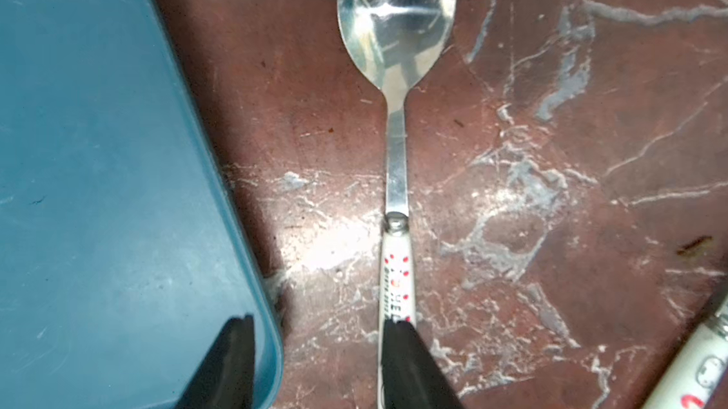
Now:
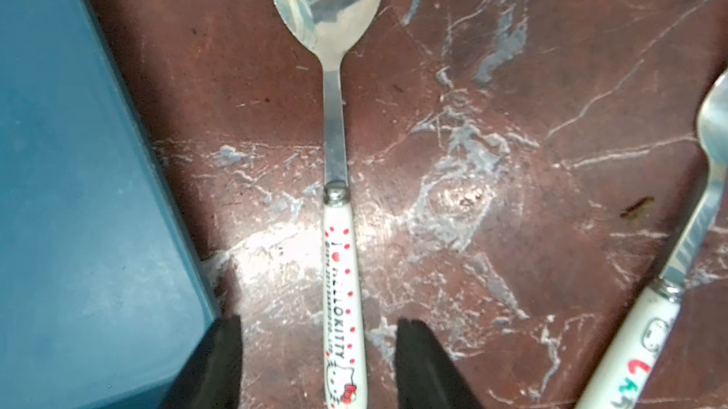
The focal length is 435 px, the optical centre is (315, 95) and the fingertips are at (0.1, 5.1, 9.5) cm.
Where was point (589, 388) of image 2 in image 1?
out of view
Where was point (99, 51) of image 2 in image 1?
[179, 85]
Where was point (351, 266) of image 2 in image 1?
[409, 292]
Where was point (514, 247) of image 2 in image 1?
[568, 279]
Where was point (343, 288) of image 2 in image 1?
[401, 313]
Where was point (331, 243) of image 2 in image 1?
[390, 270]
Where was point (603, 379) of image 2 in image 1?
out of view
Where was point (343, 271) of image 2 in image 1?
[402, 297]
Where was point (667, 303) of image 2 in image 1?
[724, 341]
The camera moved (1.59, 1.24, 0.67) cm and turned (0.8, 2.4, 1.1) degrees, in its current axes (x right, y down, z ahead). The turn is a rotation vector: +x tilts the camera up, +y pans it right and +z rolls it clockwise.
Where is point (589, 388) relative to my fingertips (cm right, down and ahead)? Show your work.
Same point in image 1: out of view, so can't triangulate
Depth ≈ 16.0 cm
Right of the camera ≈ 10.1 cm
Down from the camera ≈ 10.1 cm
From the fingertips = (right, down, depth) − fingertips = (10.1, 10.1, 16.0) − (0.1, 5.1, 9.5) = (10.0, 5.0, 6.5) cm
Would the fingertips close on that exact spot? no
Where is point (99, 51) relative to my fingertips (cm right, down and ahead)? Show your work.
Same point in image 1: (179, 85)
Lens distortion: small
With the camera's turn undone = (179, 85) rotated by (-0.8, -2.4, -1.1) degrees = (159, 94)
Disparity in x = 159 − 99 = 60 px
Pixels from centre = 159 − 315 = -156 px
Depth = (focal length × move right − pixels from centre × move ahead) ÷ disparity = (435 × 1.59 − (-156) × 0.67) ÷ 60 = (691.65 − (-104.52)) ÷ 60 = 796.17 ÷ 60 = 13.3 cm
Right of the camera = (x − centre x) × depth ÷ focal length = (99 − 315) × 13.3 ÷ 435 = -6.6 cm
Down from the camera = (y − centre y) × depth ÷ focal length = (51 − 95) × 13.3 ÷ 435 = -1.3 cm
From the fingertips = (right, down, depth) − fingertips = (-6.6, -1.3, 13.3) − (0.1, 5.1, 9.5) = (-6.7, -6.4, 3.8) cm
Would the fingertips close on that exact spot? no
